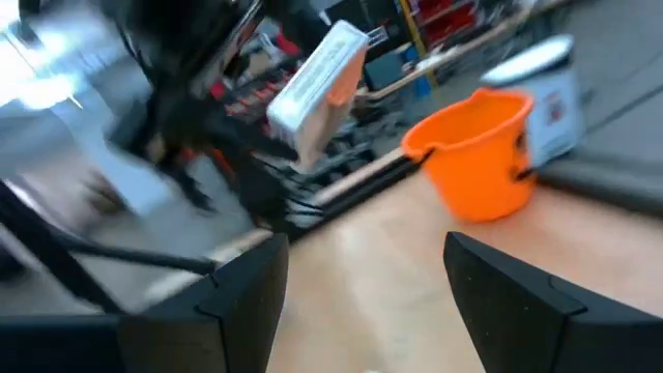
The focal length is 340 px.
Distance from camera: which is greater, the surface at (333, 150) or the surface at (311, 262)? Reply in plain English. It's the surface at (333, 150).
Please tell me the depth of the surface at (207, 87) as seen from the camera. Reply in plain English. I'd estimate 22 centimeters.
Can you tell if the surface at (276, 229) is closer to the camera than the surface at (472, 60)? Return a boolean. True
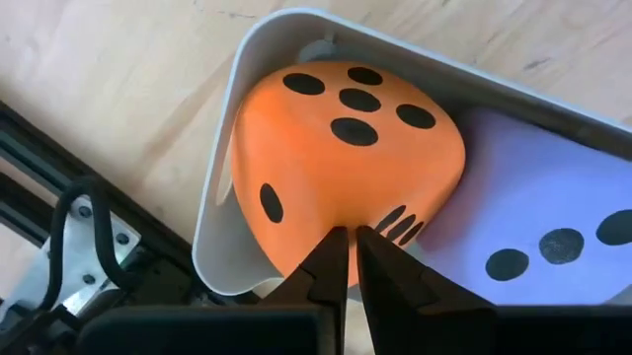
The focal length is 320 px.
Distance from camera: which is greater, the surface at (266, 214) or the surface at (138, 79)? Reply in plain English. It's the surface at (138, 79).
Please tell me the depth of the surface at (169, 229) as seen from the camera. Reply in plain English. I'd estimate 24 centimeters.
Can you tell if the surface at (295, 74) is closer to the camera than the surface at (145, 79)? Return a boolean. True
